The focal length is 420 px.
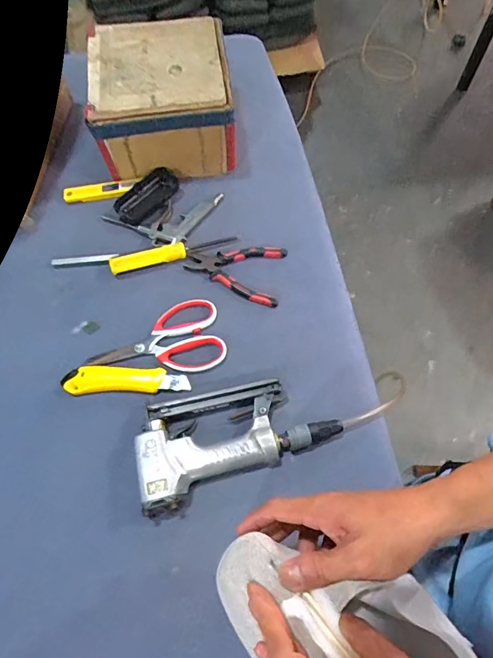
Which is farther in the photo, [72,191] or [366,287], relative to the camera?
[366,287]

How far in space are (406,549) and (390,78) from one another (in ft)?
7.34

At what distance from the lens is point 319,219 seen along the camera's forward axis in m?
0.68

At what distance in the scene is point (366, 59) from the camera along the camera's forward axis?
74.49 inches

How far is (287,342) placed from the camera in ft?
1.94

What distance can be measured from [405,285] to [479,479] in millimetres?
1215

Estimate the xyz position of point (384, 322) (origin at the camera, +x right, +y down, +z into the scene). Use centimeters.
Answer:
(46.4, -2.1, 140.0)

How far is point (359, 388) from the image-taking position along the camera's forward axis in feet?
1.90

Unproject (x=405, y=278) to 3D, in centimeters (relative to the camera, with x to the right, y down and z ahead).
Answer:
(54.8, -17.4, 143.8)

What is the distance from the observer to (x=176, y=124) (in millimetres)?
615

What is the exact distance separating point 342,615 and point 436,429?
1117mm

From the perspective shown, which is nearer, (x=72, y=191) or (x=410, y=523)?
(x=410, y=523)

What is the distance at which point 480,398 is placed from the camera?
1.32 metres

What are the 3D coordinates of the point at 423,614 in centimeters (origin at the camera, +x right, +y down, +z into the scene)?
(12.2, 19.7, 28.9)

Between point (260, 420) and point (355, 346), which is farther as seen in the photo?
point (355, 346)

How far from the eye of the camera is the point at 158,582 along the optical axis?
46.3 cm

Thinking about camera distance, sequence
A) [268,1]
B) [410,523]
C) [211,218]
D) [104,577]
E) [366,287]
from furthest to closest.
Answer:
[268,1], [366,287], [211,218], [104,577], [410,523]

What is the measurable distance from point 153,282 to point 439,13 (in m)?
2.47

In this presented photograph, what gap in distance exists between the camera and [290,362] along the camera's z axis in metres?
0.58

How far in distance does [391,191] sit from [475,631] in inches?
60.79

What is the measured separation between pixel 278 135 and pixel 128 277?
371mm

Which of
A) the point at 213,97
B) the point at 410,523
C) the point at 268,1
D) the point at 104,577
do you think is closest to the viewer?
the point at 410,523

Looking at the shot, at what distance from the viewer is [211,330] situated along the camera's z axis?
59.3cm
